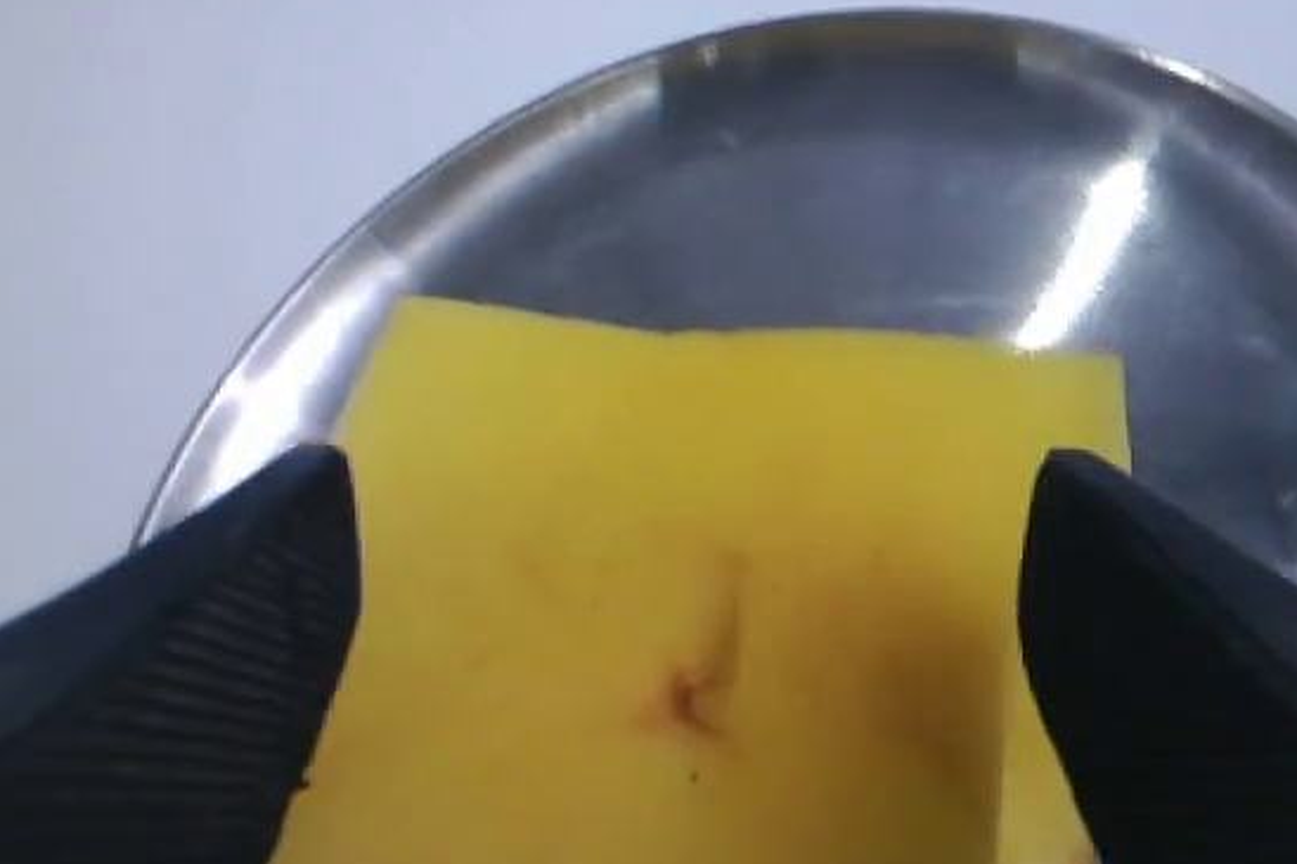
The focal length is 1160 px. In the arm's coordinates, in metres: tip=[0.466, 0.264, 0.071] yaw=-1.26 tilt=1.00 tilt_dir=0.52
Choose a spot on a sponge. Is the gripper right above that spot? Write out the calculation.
Sponge: pixel (725, 432)
Going straight down, the gripper lands at: (770, 692)
Offset right in the image: about -0.005 m
Offset up in the image: about 0.039 m
Image right, in the arm's axes = (cos(yaw), sin(yaw)) = (cos(-1.26), sin(-1.26)) = (0.306, -0.952)
Image up, in the arm's axes = (-sin(yaw), cos(yaw)) = (0.952, 0.306)
Move = offset right * image right + offset up * image up = -0.005 * (0.306, -0.952) + 0.039 * (0.952, 0.306) = (0.036, 0.017) m
Goal = tip + move = (0.466, 0.264) + (0.036, 0.017) = (0.502, 0.281) m
Distance to move = sqrt(0.036^2 + 0.017^2) = 0.040 m
Lined up (within 0.02 m)? 0.040 >= 0.02, so no
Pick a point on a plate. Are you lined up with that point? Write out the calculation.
Plate: pixel (914, 195)
Going straight down, the gripper lands at: (770, 692)
Offset right in the image: about 0.026 m
Offset up in the image: about 0.125 m
Image right, in the arm's axes = (cos(yaw), sin(yaw)) = (cos(-1.26), sin(-1.26)) = (0.306, -0.952)
Image up, in the arm's axes = (-sin(yaw), cos(yaw)) = (0.952, 0.306)
Move = offset right * image right + offset up * image up = 0.026 * (0.306, -0.952) + 0.125 * (0.952, 0.306) = (0.127, 0.013) m
Goal = tip + move = (0.466, 0.264) + (0.127, 0.013) = (0.593, 0.277) m
Distance to move = sqrt(0.127^2 + 0.013^2) = 0.128 m
Lined up (within 0.02 m)? 0.128 >= 0.02, so no
